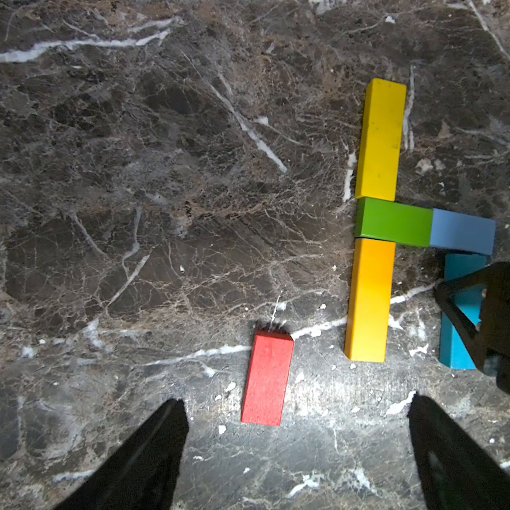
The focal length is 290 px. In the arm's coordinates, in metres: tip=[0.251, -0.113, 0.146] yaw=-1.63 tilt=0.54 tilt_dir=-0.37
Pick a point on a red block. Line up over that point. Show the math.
Red block: at (273, 347)
Spot straight below the gripper: (263, 323)
Error right in the picture: about 0.007 m
Error up in the picture: about -0.014 m
Picture right, in the arm's axes = (cos(yaw), sin(yaw)) = (cos(-1.63), sin(-1.63)) = (-0.059, -0.998)
Picture up, in the arm's axes = (-sin(yaw), cos(yaw)) = (0.998, -0.059)
Move = error right * picture right + error up * picture up = 0.007 * (-0.059, -0.998) + (-0.014) * (0.998, -0.059) = (-0.014, -0.006) m
Target = tip + move = (0.251, -0.113) + (-0.014, -0.006) = (0.237, -0.119) m
Length of the move = sqrt((-0.014)^2 + (-0.006)^2) = 0.015 m
Already lined up (within 0.02 m)? 0.015 < 0.02, so yes
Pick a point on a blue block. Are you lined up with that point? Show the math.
Blue block: at (460, 232)
Spot straight below the gripper: (263, 323)
Error right in the picture: about 0.164 m
Error up in the picture: about 0.068 m
Picture right, in the arm's axes = (cos(yaw), sin(yaw)) = (cos(-1.63), sin(-1.63)) = (-0.059, -0.998)
Picture up, in the arm's axes = (-sin(yaw), cos(yaw)) = (0.998, -0.059)
Move = error right * picture right + error up * picture up = 0.164 * (-0.059, -0.998) + 0.068 * (0.998, -0.059) = (0.058, -0.168) m
Target = tip + move = (0.251, -0.113) + (0.058, -0.168) = (0.309, -0.281) m
Length of the move = sqrt(0.058^2 + (-0.168)^2) = 0.178 m
Lined up (within 0.02 m)? 0.178 >= 0.02, so no
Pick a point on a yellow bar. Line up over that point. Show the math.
Yellow bar: at (372, 271)
Spot straight below the gripper: (263, 323)
Error right in the picture: about 0.086 m
Error up in the picture: about 0.038 m
Picture right, in the arm's axes = (cos(yaw), sin(yaw)) = (cos(-1.63), sin(-1.63)) = (-0.059, -0.998)
Picture up, in the arm's axes = (-sin(yaw), cos(yaw)) = (0.998, -0.059)
Move = error right * picture right + error up * picture up = 0.086 * (-0.059, -0.998) + 0.038 * (0.998, -0.059) = (0.033, -0.088) m
Target = tip + move = (0.251, -0.113) + (0.033, -0.088) = (0.284, -0.201) m
Length of the move = sqrt(0.033^2 + (-0.088)^2) = 0.094 m
Already lined up (within 0.02 m)? 0.094 >= 0.02, so no
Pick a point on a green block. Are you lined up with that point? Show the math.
Green block: at (386, 220)
Spot straight below the gripper: (263, 323)
Error right in the picture: about 0.098 m
Error up in the picture: about 0.077 m
Picture right, in the arm's axes = (cos(yaw), sin(yaw)) = (cos(-1.63), sin(-1.63)) = (-0.059, -0.998)
Picture up, in the arm's axes = (-sin(yaw), cos(yaw)) = (0.998, -0.059)
Move = error right * picture right + error up * picture up = 0.098 * (-0.059, -0.998) + 0.077 * (0.998, -0.059) = (0.071, -0.102) m
Target = tip + move = (0.251, -0.113) + (0.071, -0.102) = (0.322, -0.215) m
Length of the move = sqrt(0.071^2 + (-0.102)^2) = 0.124 m
Lined up (within 0.02 m)? 0.124 >= 0.02, so no
